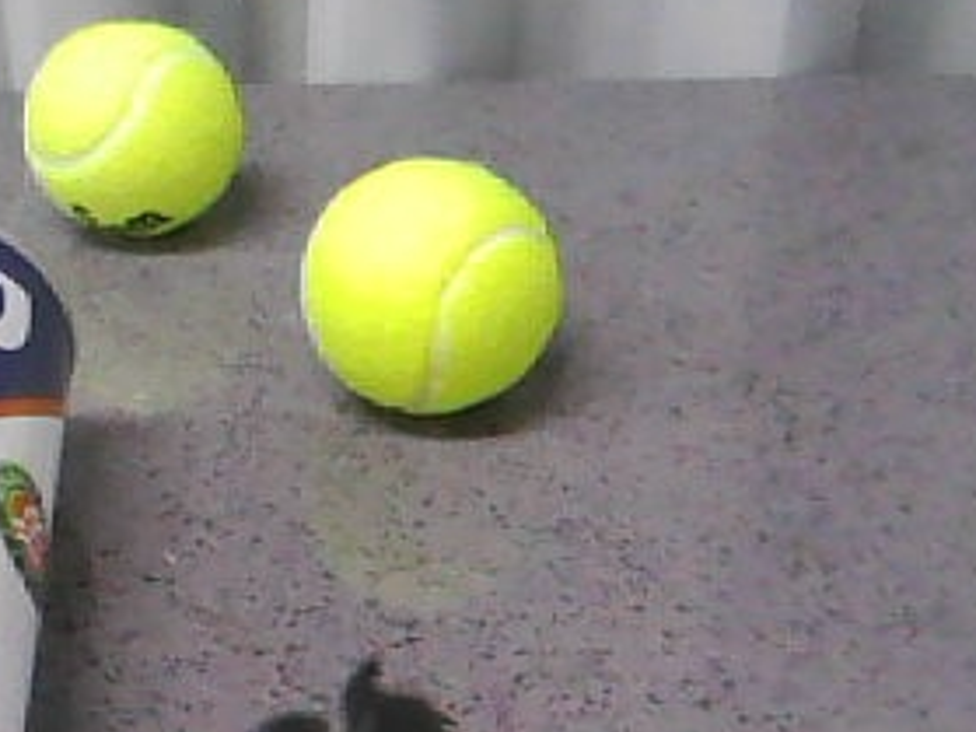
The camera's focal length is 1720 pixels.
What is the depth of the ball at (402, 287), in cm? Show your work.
Actual size ≈ 6.6 cm
Opposite edges: (302, 287), (561, 287)
Size in pixels = 561 - 302 = 259 px
Distance from the camera = focal length · actual size / size in pixels = 1720 · 6.6 / 259 = 43.8 cm
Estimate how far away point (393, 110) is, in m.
0.65
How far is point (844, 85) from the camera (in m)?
0.67
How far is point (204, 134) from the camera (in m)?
0.52
